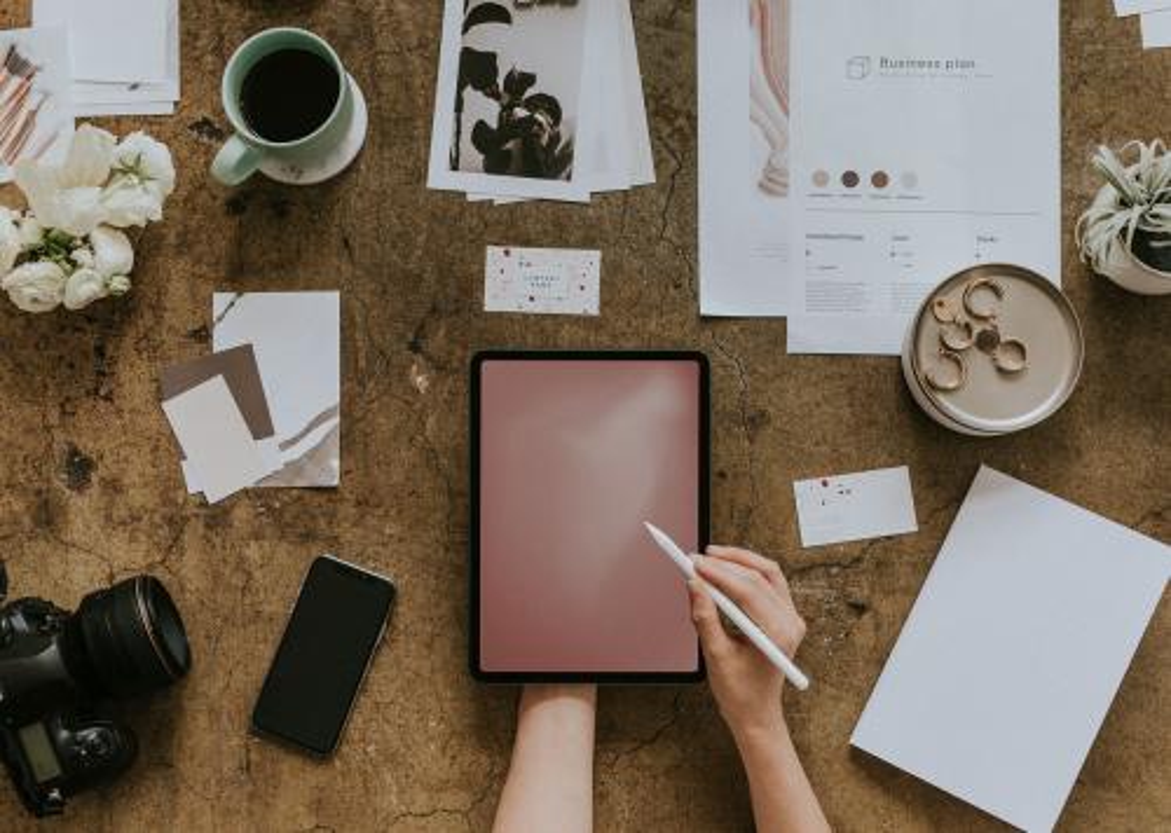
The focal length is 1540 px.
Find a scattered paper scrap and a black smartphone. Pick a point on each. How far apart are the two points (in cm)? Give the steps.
Scattered paper scrap: at (293, 375), depth ≈ 117.0 cm
Black smartphone: at (324, 656), depth ≈ 115.5 cm
Difference across the image ≈ 21.3 cm
Depth difference = 117.0 - 115.5 = 1.5 cm
Straight-line distance = sqrt(difference across the image^2 + depth difference^2) = sqrt(21.3^2 + 1.5^2) = 21.4 cm
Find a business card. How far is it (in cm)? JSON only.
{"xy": [856, 506], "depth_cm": 116.6}
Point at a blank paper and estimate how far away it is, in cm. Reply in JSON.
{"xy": [214, 438], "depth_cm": 117.1}
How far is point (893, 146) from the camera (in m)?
1.17
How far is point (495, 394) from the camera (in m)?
1.13
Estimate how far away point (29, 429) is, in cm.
118.0
